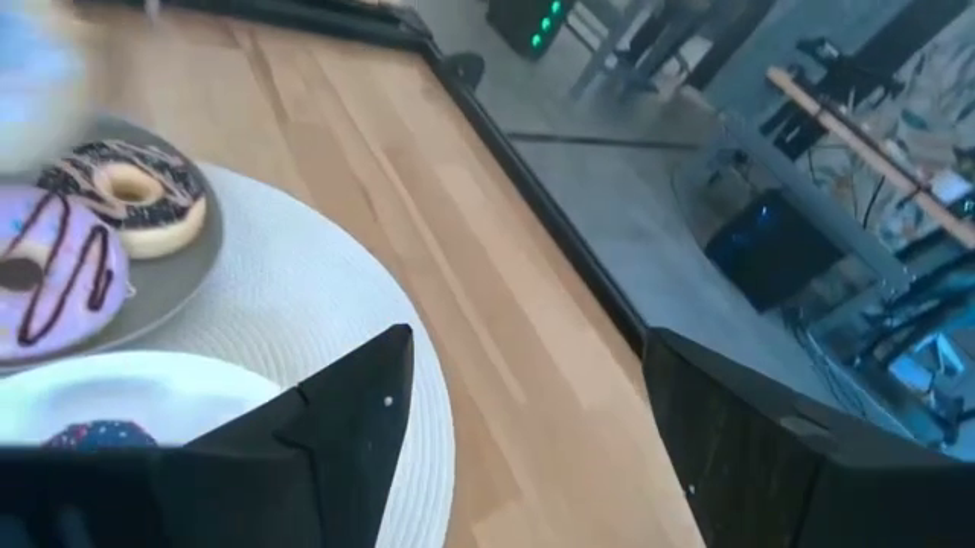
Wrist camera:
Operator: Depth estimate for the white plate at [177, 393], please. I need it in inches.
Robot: 9.8 inches
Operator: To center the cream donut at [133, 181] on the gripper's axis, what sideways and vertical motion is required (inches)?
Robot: left by 8.7 inches / up by 0.1 inches
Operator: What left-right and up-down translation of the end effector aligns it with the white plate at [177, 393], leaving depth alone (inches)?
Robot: left by 6.6 inches / down by 3.6 inches
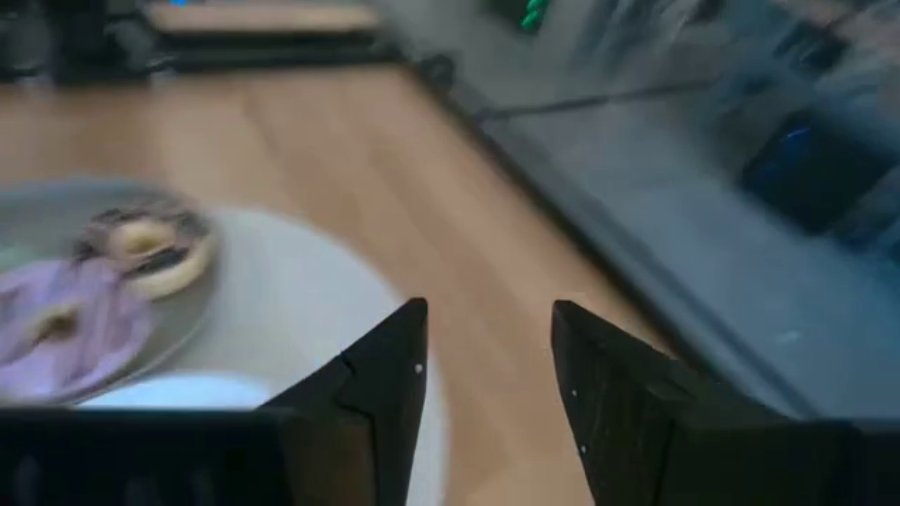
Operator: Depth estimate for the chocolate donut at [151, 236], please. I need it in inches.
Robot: 12.8 inches
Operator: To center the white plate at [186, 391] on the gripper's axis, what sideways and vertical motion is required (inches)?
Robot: left by 6.6 inches / down by 4.7 inches
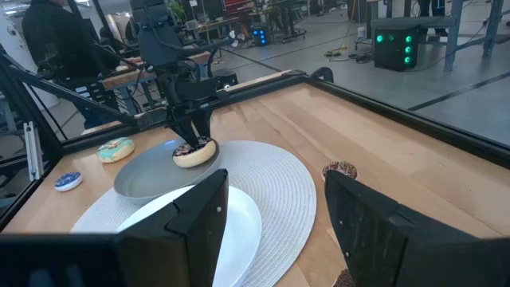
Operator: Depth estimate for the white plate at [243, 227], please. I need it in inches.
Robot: 12.2 inches
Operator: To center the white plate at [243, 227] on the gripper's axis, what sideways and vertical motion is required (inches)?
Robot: left by 0.9 inches / down by 5.9 inches
